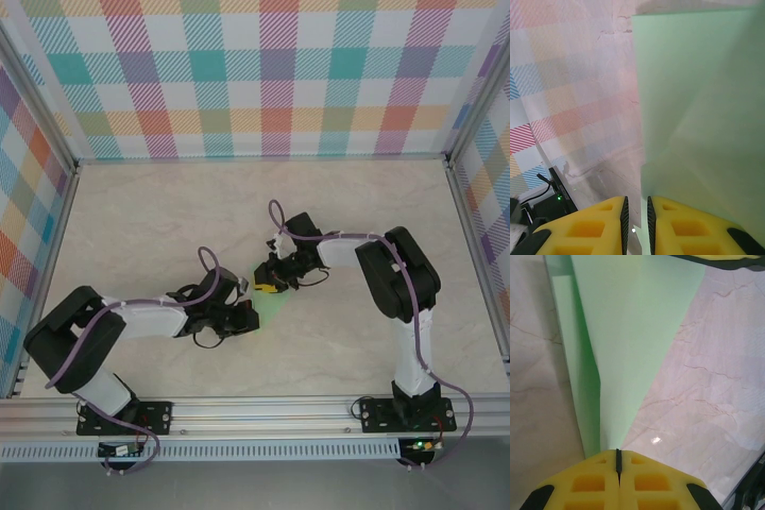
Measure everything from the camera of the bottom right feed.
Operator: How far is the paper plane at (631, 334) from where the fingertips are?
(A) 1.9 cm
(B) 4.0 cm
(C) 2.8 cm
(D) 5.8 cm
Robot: D
